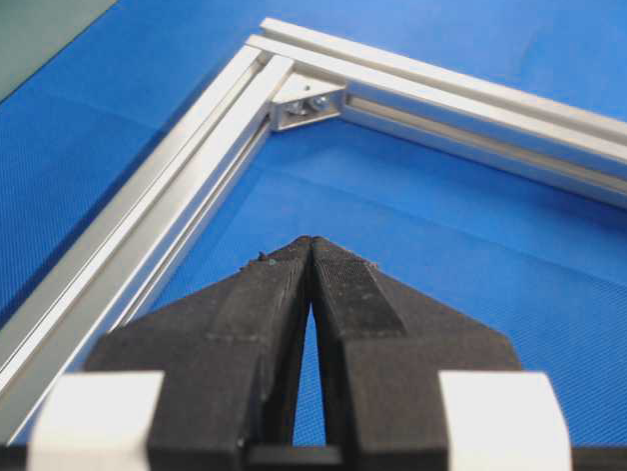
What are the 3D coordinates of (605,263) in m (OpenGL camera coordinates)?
(0.133, -0.013, -0.292)

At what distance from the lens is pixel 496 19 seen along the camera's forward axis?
0.416m

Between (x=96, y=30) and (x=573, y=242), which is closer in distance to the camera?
(x=573, y=242)

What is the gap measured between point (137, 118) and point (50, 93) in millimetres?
52

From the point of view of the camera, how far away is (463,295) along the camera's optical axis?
0.274m

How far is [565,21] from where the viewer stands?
42.1cm

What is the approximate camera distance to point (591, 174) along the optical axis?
31.0 cm

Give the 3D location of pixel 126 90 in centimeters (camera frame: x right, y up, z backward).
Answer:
(-10.2, 7.9, -34.4)

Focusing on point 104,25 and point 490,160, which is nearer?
point 490,160

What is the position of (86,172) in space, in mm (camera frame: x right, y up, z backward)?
(-109, 30, -304)

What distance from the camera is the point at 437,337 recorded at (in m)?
0.078

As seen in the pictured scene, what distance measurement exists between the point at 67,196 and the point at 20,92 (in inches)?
3.32

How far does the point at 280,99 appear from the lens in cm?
31.5

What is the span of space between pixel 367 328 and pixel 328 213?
8.53 inches

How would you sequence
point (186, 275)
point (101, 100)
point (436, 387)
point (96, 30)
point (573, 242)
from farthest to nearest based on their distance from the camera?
point (96, 30), point (101, 100), point (573, 242), point (186, 275), point (436, 387)

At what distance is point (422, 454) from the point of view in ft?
0.205

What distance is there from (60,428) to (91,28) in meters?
0.361

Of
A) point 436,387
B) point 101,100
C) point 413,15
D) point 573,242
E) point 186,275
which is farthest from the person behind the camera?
point 413,15

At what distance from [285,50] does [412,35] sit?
10.4 cm

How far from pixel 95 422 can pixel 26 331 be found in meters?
0.175

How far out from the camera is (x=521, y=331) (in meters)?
0.265

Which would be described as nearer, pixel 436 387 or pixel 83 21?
pixel 436 387

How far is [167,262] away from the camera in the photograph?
0.868 ft
